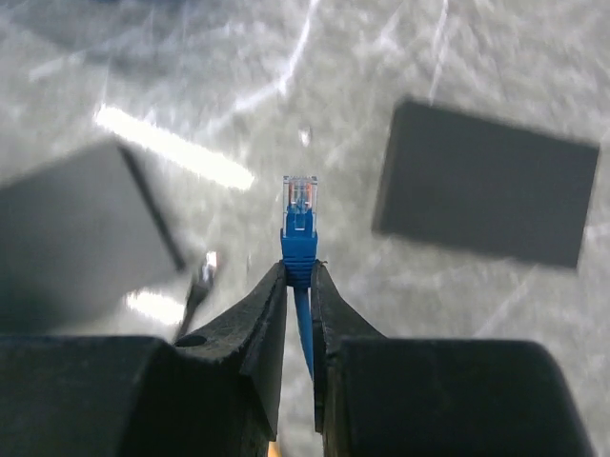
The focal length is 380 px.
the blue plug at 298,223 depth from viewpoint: 133 millimeters
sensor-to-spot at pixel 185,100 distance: 271 millimeters
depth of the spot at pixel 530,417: 30 millimeters
